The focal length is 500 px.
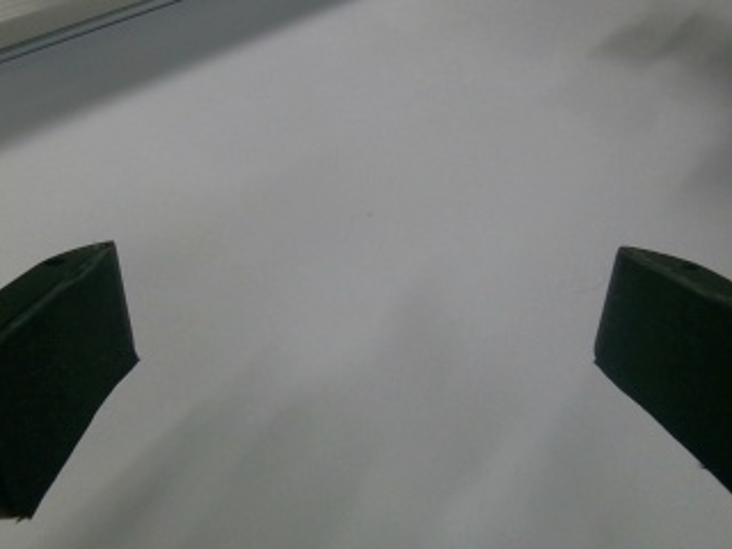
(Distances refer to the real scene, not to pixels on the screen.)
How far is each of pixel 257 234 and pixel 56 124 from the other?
0.088m

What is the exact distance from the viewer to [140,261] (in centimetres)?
14.8

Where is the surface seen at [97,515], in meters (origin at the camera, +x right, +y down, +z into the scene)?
(-0.062, 0.055, 0.109)

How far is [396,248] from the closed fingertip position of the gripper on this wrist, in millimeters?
60

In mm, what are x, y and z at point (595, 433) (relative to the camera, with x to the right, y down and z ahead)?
(65, 45, 146)

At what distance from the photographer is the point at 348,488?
0.124m

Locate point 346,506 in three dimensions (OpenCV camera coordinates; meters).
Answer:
(-0.005, 0.057, 0.121)

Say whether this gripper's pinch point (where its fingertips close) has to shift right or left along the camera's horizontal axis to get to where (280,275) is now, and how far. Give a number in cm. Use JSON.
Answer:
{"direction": "left", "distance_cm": 2.9}

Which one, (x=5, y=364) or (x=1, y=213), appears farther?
(x=1, y=213)

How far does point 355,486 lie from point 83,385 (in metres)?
0.074

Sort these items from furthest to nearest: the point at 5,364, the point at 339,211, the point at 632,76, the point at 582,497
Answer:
the point at 632,76
the point at 339,211
the point at 582,497
the point at 5,364

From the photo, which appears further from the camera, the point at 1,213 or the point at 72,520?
the point at 1,213

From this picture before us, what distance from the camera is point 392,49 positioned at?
0.786 feet

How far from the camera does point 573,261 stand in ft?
0.597

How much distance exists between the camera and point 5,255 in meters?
0.141

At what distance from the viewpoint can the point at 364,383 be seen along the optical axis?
0.140 m

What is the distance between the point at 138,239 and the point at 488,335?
11.4 cm

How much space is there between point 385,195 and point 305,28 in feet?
0.362

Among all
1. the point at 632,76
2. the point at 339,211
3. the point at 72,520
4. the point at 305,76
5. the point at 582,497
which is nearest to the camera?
the point at 72,520

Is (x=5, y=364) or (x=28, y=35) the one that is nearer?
(x=5, y=364)

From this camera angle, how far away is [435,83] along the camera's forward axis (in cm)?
22.9

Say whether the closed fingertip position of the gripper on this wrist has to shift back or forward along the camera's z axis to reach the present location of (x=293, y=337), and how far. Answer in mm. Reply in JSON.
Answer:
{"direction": "forward", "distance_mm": 32}

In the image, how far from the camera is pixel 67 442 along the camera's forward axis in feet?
0.231

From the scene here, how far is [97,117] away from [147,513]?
0.142 metres

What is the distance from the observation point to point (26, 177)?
0.158 meters

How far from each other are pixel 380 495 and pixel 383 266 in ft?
0.232

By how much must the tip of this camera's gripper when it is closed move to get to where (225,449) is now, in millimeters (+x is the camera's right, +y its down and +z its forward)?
(-37, 42, 11)
